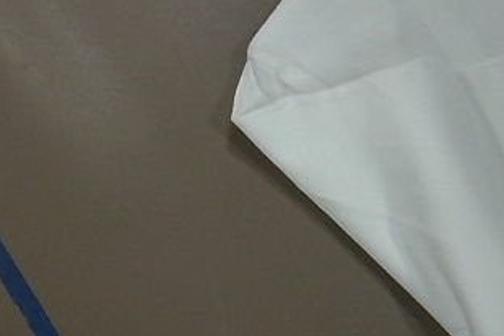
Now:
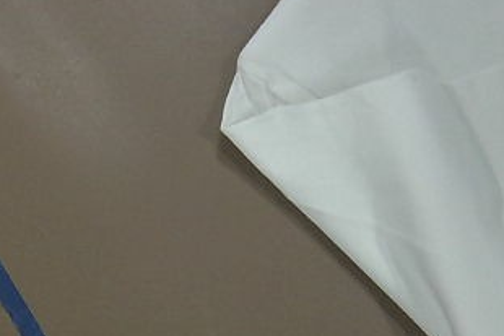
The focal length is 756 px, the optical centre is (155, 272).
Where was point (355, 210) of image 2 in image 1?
[368, 199]
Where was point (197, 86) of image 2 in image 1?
[207, 76]
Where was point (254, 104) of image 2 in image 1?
[265, 94]
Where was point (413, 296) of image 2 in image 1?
[428, 286]
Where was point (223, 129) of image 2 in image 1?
[233, 118]
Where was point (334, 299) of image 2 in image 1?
[347, 290]
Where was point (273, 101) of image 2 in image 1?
[285, 90]
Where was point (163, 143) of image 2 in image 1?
[173, 133]
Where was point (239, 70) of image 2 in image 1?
[249, 59]
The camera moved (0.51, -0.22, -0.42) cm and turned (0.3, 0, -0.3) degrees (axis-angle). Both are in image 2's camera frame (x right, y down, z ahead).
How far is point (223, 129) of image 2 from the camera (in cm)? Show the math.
Same point in image 1: (233, 118)
Lens distortion: small
Corrected for the turn = (233, 118) rotated by (-0.3, 0, 0.3) degrees = (234, 123)
Parallax in x = 234 - 223 = 11 px
Pixels from centre = 234 - 155 = 79 px
Depth = (focal length * move right - pixels from centre * move ahead) / parallax = (756 * 0.51 - 79 * (-0.42)) / 11 = (385.56 - (-33.18)) / 11 = 418.74 / 11 = 38.1 cm
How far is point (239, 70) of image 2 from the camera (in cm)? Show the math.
Same point in image 1: (249, 59)
Lens distortion: small
Corrected for the turn = (249, 59) rotated by (-0.3, 0, 0.3) degrees = (250, 64)
Parallax in x = 250 - 239 = 11 px
Pixels from centre = 250 - 155 = 95 px
Depth = (focal length * move right - pixels from centre * move ahead) / parallax = (756 * 0.51 - 95 * (-0.42)) / 11 = (385.56 - (-39.9)) / 11 = 425.46 / 11 = 38.7 cm
